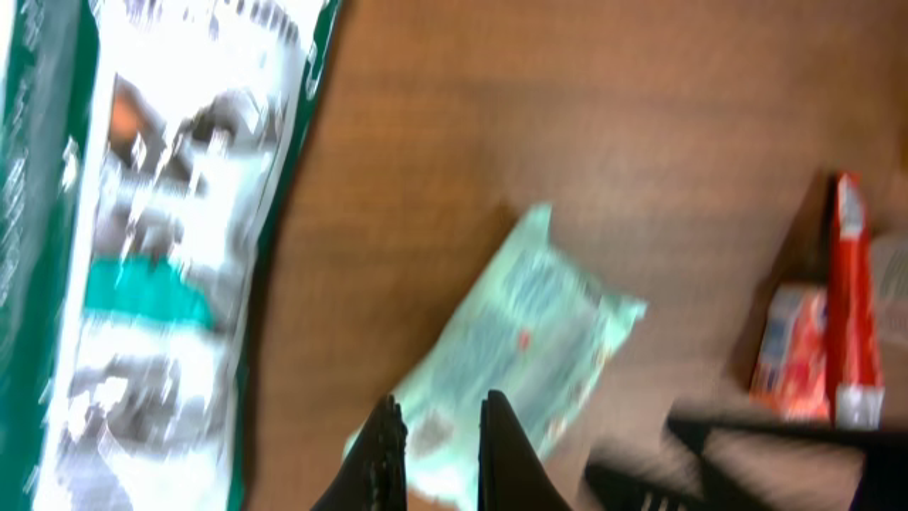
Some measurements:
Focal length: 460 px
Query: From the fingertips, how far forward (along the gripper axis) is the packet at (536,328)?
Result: Around 8.4 cm.
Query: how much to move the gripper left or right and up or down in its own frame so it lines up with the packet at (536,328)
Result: 3.4 cm right, 3.6 cm down.
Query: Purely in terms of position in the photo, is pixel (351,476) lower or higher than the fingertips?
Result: Lower.
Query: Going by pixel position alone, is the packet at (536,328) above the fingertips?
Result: Yes.
